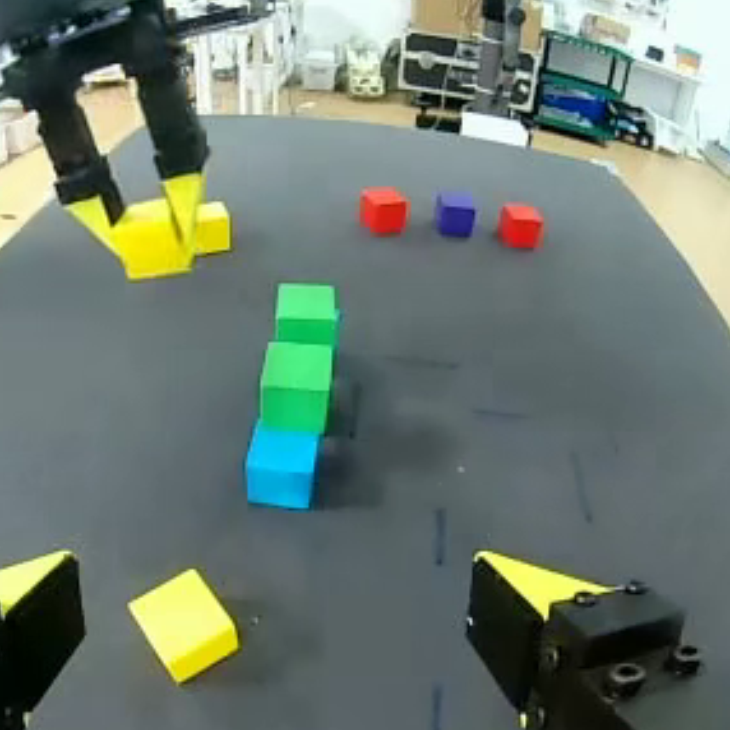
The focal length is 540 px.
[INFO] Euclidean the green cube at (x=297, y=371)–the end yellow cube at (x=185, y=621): 5 inches.
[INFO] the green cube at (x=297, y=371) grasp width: 1 inch.
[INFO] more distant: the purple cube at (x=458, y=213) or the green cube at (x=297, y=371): The purple cube.
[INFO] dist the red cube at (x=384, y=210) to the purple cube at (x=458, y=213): 3 inches.
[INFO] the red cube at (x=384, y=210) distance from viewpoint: 17 inches.
